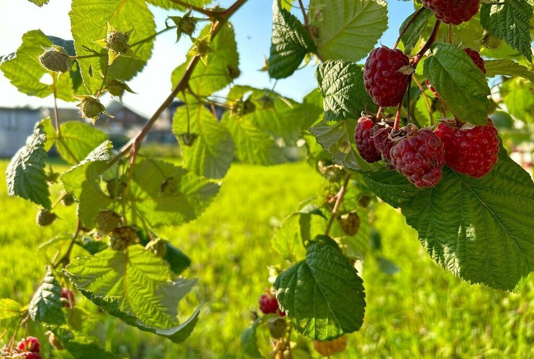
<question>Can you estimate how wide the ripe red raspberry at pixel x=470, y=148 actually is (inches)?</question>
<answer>about 0.8 in</answer>
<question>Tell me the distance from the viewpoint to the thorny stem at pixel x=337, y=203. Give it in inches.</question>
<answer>about 12.9 in</answer>
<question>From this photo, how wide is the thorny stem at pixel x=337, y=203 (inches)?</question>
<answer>about 0.1 in</answer>
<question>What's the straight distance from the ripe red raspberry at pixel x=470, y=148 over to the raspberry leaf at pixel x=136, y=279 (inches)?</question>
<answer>about 6.4 in</answer>
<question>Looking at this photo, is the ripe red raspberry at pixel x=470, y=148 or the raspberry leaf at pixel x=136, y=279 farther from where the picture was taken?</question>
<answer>the raspberry leaf</answer>
